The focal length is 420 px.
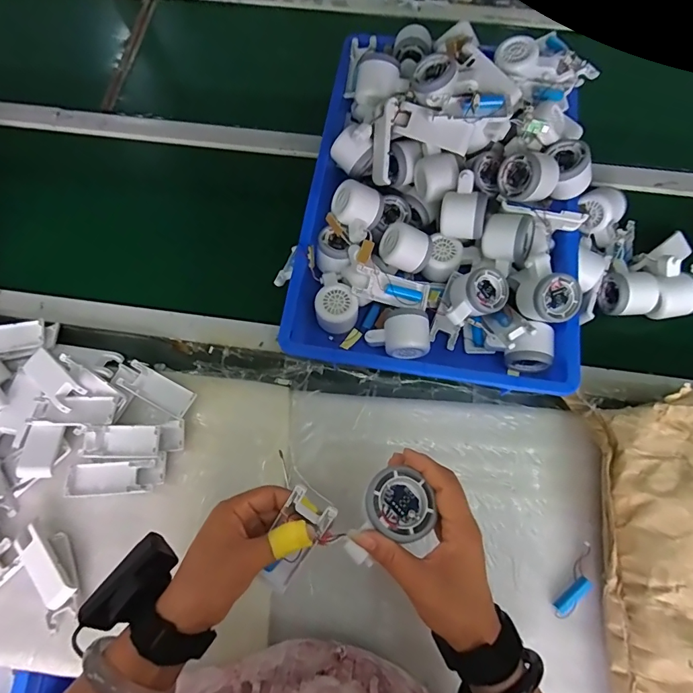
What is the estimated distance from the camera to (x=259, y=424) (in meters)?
0.55

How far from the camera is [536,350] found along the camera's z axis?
522mm

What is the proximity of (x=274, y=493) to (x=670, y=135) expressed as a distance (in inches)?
32.50

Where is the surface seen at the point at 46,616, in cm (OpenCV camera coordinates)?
(-34.2, 30.8, 47.6)

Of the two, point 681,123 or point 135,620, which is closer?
point 135,620

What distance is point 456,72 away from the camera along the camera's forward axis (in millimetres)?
526

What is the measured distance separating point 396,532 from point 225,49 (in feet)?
3.03

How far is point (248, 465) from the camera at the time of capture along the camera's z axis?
52.8cm

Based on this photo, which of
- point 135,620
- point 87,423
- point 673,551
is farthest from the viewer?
point 87,423

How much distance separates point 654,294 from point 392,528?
1.581 feet

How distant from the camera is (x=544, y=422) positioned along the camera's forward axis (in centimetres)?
53.2

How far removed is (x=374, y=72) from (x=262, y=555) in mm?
595

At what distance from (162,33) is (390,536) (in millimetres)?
971

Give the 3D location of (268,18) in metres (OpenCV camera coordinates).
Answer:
(-0.152, -0.638, 0.812)

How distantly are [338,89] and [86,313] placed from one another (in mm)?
505

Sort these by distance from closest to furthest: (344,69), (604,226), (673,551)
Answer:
(673,551)
(604,226)
(344,69)

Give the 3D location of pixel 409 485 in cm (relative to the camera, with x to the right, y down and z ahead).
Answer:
(5.2, 11.3, 34.0)

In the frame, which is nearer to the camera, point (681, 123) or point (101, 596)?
point (101, 596)

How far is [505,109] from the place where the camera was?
1.709ft

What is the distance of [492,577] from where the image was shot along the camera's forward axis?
0.49 m

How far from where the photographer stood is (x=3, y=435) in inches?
20.70

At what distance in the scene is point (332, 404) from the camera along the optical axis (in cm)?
55.6
